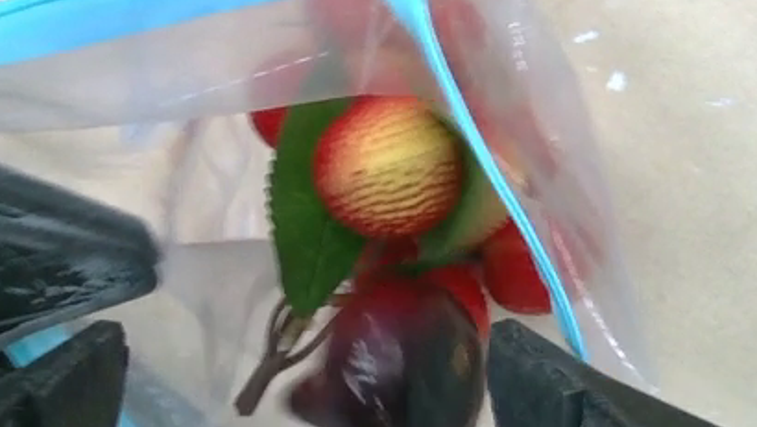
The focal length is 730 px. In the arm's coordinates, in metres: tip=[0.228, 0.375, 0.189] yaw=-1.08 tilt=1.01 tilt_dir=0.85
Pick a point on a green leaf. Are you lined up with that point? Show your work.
Green leaf: pixel (318, 250)
Where the gripper would land if lowered vertically: (362, 328)
Error right in the picture ≈ -0.012 m
Error up in the picture ≈ 0.019 m
Picture right, in the arm's axes = (cos(yaw), sin(yaw)) = (cos(-1.08), sin(-1.08)) = (0.471, -0.882)
Picture up, in the arm's axes = (-sin(yaw), cos(yaw)) = (0.882, 0.471)
Move = error right × picture right + error up × picture up = -0.012 × (0.471, -0.882) + 0.019 × (0.882, 0.471) = (0.011, 0.020) m
Target = tip + move = (0.228, 0.375) + (0.011, 0.020) = (0.239, 0.395) m
Length of the move = √(0.011² + 0.020²) = 0.023 m
Lined up (within 0.02 m)? 0.023 ≥ 0.02, so no
